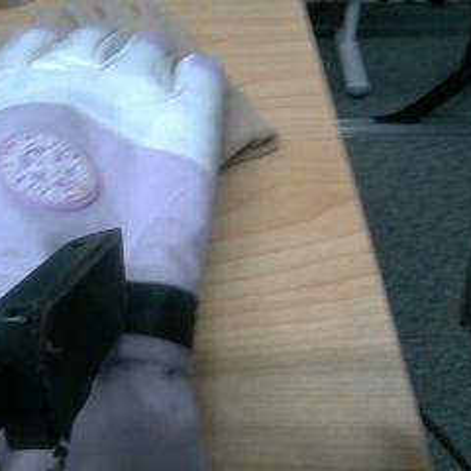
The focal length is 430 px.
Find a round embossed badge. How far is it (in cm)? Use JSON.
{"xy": [44, 169], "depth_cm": 13.3}
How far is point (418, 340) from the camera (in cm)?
83.5
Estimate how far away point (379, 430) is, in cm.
11.5
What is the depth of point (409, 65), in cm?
154.4
